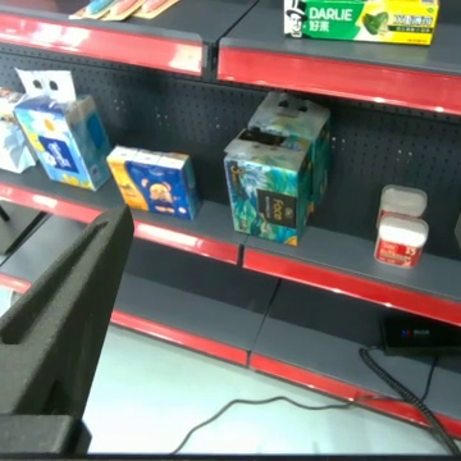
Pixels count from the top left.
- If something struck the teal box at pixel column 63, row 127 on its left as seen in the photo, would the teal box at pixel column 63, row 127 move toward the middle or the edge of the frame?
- the middle
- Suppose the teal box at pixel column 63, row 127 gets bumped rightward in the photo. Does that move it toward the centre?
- yes
